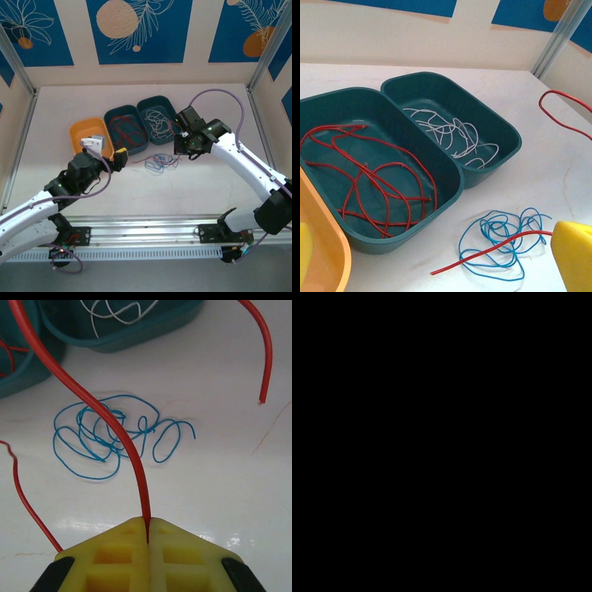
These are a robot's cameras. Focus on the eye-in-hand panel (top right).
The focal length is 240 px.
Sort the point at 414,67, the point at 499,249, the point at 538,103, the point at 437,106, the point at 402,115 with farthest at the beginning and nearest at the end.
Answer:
the point at 538,103, the point at 414,67, the point at 437,106, the point at 402,115, the point at 499,249

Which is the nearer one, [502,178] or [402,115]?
[402,115]

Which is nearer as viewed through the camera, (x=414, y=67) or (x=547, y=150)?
(x=547, y=150)

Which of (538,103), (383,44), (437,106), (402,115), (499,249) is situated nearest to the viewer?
(499,249)

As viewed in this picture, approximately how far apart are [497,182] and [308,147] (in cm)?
30.8

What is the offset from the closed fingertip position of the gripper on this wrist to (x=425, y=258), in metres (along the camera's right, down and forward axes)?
(-0.019, 0.102, 0.194)

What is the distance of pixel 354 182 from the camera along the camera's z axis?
31.9 cm

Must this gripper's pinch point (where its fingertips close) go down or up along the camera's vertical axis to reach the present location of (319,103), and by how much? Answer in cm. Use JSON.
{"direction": "up", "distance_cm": 9.7}

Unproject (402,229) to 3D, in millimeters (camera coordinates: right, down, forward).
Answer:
(-56, 106, 301)

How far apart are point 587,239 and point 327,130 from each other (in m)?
0.379

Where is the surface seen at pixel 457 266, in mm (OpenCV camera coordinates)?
(13, 147, 292)

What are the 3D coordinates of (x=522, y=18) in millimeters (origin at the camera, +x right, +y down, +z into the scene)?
(216, -361, 688)

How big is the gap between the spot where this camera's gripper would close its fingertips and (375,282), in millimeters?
207

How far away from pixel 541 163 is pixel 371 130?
0.332m

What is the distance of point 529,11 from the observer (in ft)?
2.231

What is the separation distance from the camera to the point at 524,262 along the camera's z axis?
325 millimetres

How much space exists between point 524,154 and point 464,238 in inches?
9.56

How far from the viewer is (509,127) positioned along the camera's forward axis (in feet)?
1.412

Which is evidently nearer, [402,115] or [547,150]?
[402,115]

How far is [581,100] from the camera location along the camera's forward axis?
0.764 m

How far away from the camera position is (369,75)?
0.531m

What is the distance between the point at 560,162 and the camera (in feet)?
1.684

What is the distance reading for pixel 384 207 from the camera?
1.031 feet

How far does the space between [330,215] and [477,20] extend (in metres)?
0.599

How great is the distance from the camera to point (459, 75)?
0.659 meters

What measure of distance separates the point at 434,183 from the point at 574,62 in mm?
666

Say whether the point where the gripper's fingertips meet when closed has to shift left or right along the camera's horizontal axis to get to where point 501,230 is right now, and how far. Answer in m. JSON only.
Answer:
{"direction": "right", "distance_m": 0.084}
